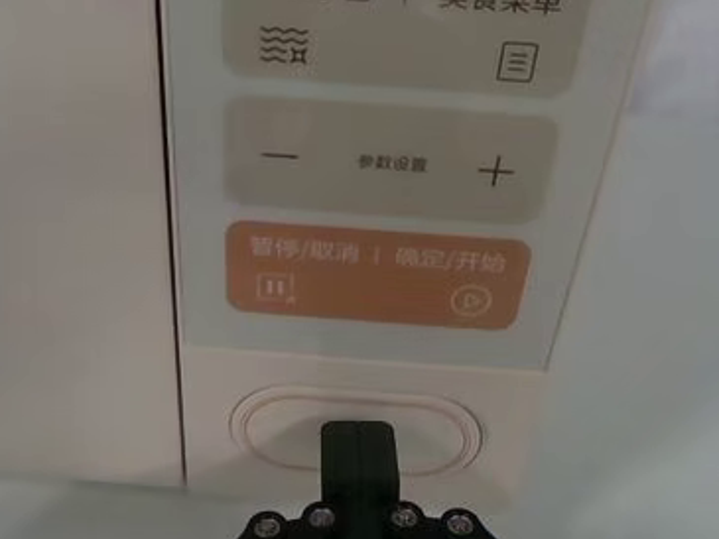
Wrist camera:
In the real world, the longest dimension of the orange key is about 5.9 cm.
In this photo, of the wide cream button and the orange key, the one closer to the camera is the orange key.
